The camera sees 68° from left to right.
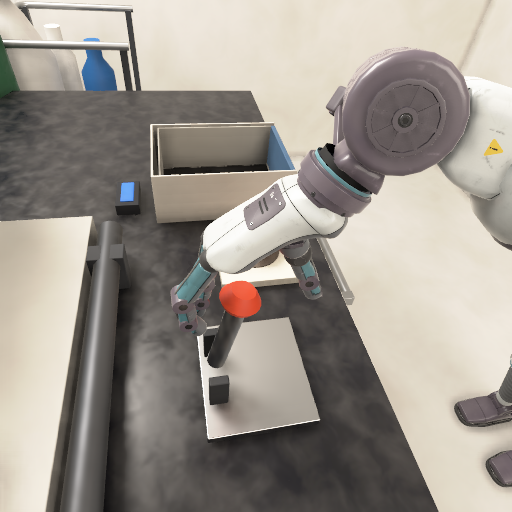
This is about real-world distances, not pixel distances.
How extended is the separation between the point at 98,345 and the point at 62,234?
25.1 centimetres

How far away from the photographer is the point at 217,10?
6.585ft

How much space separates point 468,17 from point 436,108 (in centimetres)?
269.6

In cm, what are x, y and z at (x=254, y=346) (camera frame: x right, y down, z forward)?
(-0.2, 14.6, 61.7)

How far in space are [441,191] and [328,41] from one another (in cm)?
120.5

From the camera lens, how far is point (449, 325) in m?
1.768

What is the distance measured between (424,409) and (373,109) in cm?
151.5

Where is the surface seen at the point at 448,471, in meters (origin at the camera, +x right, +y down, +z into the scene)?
(0.664, 0.744, 1.320)

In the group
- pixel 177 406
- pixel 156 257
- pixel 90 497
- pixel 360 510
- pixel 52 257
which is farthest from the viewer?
pixel 156 257

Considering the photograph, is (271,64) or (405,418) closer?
(405,418)

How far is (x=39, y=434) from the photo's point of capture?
1.439ft

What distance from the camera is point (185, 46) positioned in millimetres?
2098

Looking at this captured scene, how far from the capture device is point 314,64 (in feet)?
7.554

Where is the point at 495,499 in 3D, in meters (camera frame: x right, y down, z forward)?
(0.795, 0.809, 1.269)

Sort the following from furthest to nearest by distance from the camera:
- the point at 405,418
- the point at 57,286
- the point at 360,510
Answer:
the point at 405,418 → the point at 57,286 → the point at 360,510

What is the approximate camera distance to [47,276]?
0.602 metres

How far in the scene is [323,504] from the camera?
481 mm

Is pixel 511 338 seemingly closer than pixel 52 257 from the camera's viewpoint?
No

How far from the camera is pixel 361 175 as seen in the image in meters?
0.281

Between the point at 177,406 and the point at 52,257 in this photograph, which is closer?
the point at 177,406

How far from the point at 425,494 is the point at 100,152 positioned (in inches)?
39.54

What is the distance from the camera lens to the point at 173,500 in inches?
18.56

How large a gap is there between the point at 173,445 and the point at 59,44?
50.91 inches
